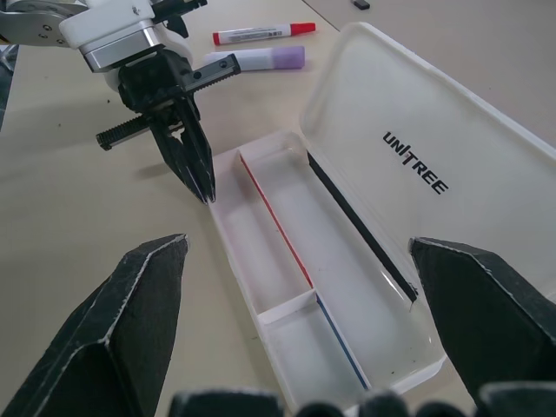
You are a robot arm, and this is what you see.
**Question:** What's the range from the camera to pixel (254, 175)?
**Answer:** 10.2 in from the camera.

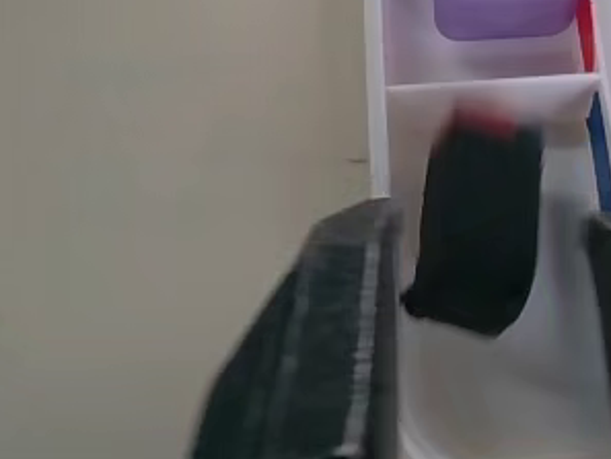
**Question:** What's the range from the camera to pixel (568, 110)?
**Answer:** 5.1 in from the camera.

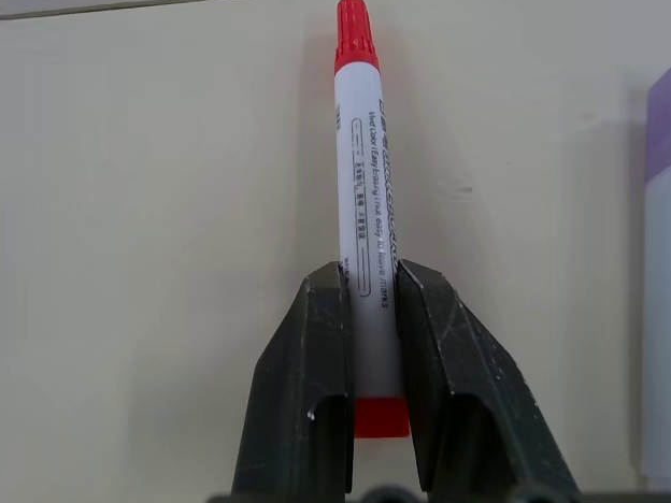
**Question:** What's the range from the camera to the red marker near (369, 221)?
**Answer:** 3.8 in from the camera.

